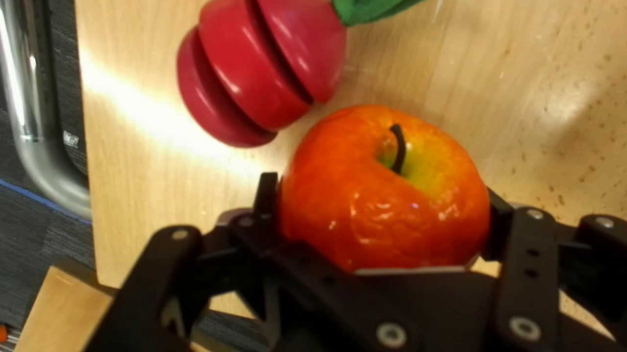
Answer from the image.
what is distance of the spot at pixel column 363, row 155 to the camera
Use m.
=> 0.123 metres.
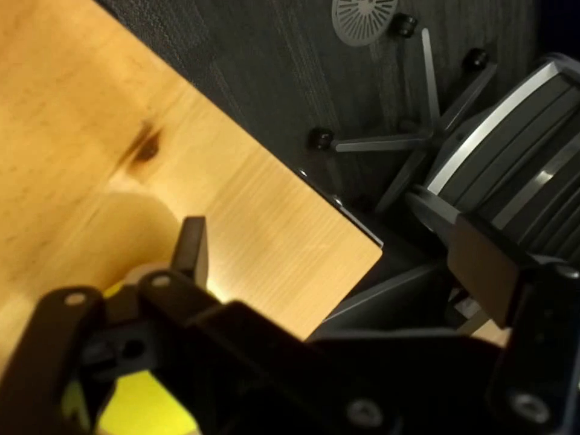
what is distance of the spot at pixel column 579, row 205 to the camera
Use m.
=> 0.957 metres.
